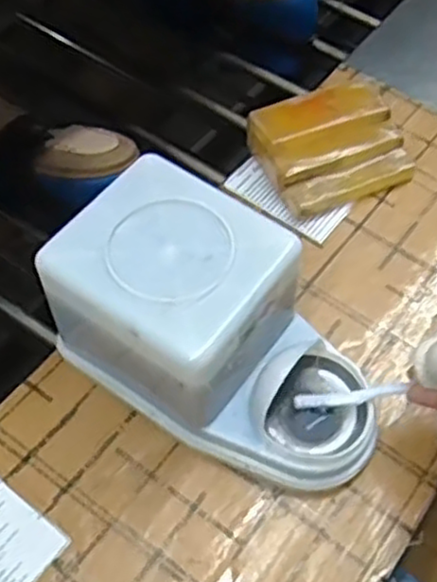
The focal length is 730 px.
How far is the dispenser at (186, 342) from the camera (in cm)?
40.2
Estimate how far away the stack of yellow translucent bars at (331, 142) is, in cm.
52.5
